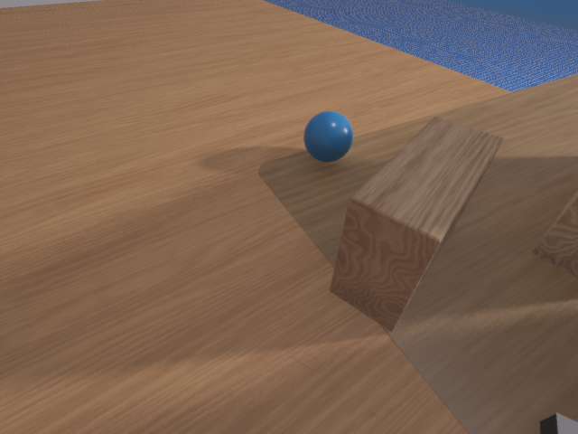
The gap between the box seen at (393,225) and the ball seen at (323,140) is 6 centimeters.
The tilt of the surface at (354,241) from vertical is 0°.
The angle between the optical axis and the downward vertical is 46°.
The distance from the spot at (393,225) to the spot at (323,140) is 14 centimeters.
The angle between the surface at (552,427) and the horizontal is 90°.
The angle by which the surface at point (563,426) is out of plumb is 90°.
